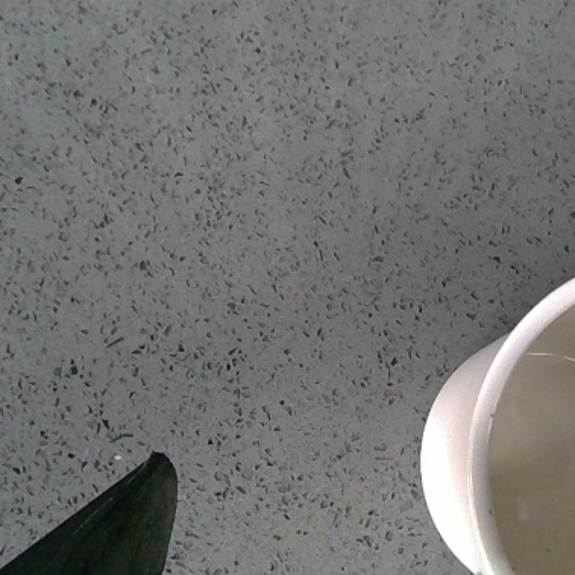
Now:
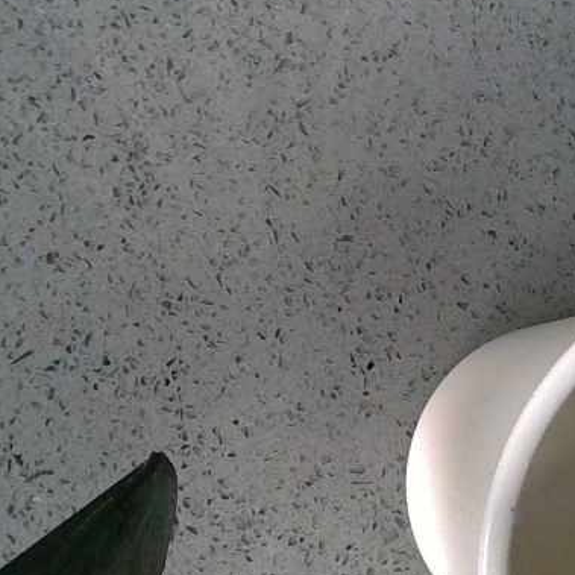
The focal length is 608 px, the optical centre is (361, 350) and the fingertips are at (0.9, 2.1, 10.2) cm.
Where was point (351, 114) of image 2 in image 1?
[385, 162]
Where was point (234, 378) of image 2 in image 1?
[282, 367]
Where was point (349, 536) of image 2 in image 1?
[371, 503]
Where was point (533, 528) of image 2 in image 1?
[525, 507]
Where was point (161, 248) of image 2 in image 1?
[230, 261]
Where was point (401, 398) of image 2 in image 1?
[418, 389]
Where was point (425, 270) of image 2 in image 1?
[441, 287]
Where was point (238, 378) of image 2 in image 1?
[286, 367]
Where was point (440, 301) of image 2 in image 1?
[453, 312]
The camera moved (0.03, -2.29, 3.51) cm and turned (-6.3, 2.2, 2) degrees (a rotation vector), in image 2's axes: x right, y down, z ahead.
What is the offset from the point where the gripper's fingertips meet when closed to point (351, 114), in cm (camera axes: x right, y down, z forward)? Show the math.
Same point in image 1: (385, 162)
Lens distortion: small
With the camera's turn undone = (385, 162) rotated by (6.3, -2.2, -2) degrees = (354, 86)
Shift in y = 86 − 114 = -28 px
Pixels from centre = 86 − 350 = -264 px
Depth = (focal length × move down − pixels from centre × move ahead) ÷ shift = (608 × (-2.29) − (-264) × 3.51) ÷ (-28) = (-1392.32 − (-926.64)) ÷ (-28) = -465.68 ÷ (-28) = 16.6 cm
Right of the camera = (x − centre x) × depth ÷ focal length = (351 − 361) × 16.6 ÷ 608 = -0.3 cm
Down from the camera = (y − centre y) × depth ÷ focal length = (114 − 350) × 16.6 ÷ 608 = -6.4 cm
From the fingertips = (right, down, depth) − fingertips = (-0.3, -6.4, 16.6) − (0.9, 2.1, 10.2) = (-1.2, -8.5, 6.4) cm
Between the fingers? no
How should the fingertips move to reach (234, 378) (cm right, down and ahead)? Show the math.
Same point in image 1: (282, 367)
Lens distortion: small
With the camera's turn undone = (282, 367) rotated by (6.3, -2.2, -2) degrees = (257, 303)
Shift in y = 303 − 378 = -75 px
Pixels from centre = 303 − 350 = -47 px
Depth = (focal length × move down − pixels from centre × move ahead) ÷ shift = (608 × (-2.29) − (-47) × 3.51) ÷ (-75) = (-1392.32 − (-164.97)) ÷ (-75) = -1227.35 ÷ (-75) = 16.4 cm
Right of the camera = (x − centre x) × depth ÷ focal length = (234 − 361) × 16.4 ÷ 608 = -3.4 cm
Down from the camera = (y − centre y) × depth ÷ focal length = (378 − 350) × 16.4 ÷ 608 = 0.8 cm
From the fingertips = (right, down, depth) − fingertips = (-3.4, 0.8, 16.4) − (0.9, 2.1, 10.2) = (-4.3, -1.3, 6.2) cm
Between the fingers? no
